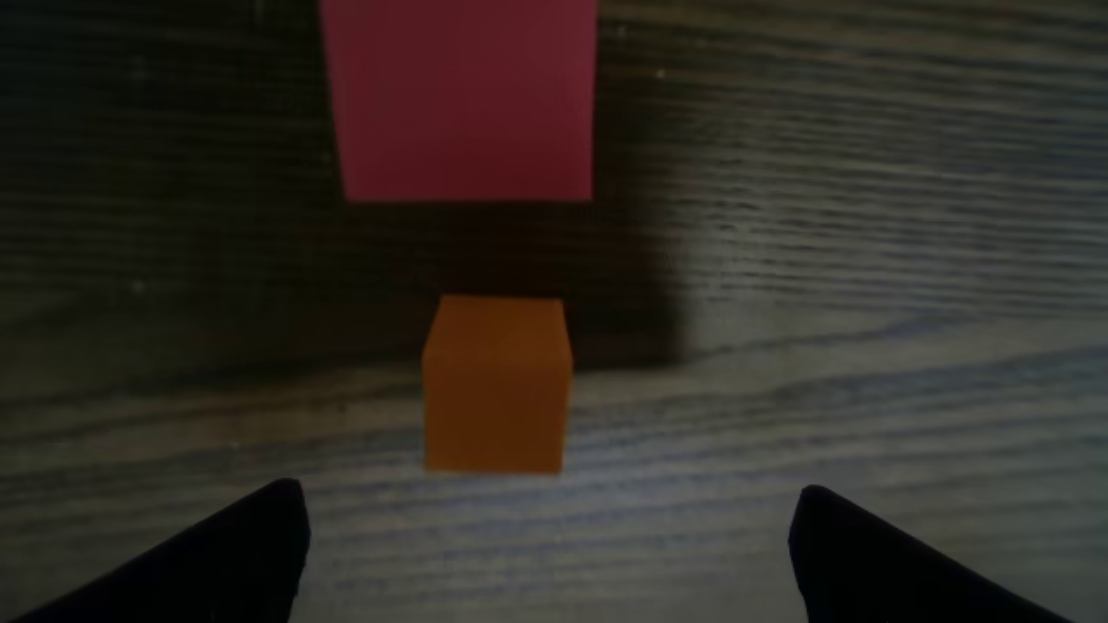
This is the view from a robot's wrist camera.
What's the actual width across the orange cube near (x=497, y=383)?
2.5 centimetres wide.
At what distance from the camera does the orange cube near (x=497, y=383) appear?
I'd estimate 9.6 centimetres.
